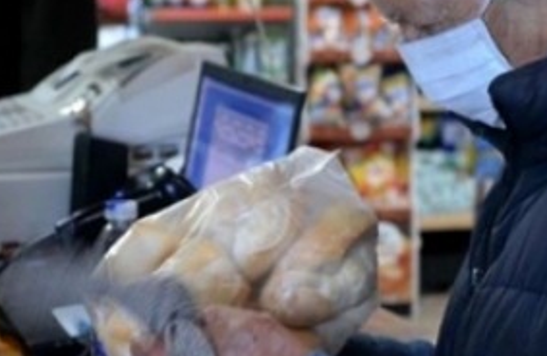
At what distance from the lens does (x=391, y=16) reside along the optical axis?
1.27m

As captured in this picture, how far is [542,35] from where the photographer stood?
120 cm

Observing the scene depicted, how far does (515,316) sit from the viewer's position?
116 cm

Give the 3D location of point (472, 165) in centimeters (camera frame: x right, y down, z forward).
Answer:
(84, -6, 594)

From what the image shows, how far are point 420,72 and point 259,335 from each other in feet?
1.07

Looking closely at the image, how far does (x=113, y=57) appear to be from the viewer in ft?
8.29

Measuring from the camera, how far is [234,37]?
5662 millimetres

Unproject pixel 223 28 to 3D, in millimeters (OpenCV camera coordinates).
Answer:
(-212, -635, 5784)

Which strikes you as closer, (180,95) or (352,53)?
(180,95)

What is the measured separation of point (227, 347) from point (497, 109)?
30 cm

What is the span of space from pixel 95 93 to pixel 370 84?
3064 mm

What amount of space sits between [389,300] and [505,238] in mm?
4309

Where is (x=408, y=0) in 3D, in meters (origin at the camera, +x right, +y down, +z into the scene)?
(0.12, -0.16, 1.23)

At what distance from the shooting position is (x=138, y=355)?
1224 mm

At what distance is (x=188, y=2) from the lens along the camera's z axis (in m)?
5.54

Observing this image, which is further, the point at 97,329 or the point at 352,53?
the point at 352,53

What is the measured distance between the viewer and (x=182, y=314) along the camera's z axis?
1.17m

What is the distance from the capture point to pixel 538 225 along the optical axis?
116 cm

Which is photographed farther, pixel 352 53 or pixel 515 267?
pixel 352 53

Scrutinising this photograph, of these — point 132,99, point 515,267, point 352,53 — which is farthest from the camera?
point 352,53

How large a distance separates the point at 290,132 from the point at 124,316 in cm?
69

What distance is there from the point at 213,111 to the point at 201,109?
0.15 feet

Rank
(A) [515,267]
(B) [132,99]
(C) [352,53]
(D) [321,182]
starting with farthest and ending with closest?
(C) [352,53] → (B) [132,99] → (D) [321,182] → (A) [515,267]
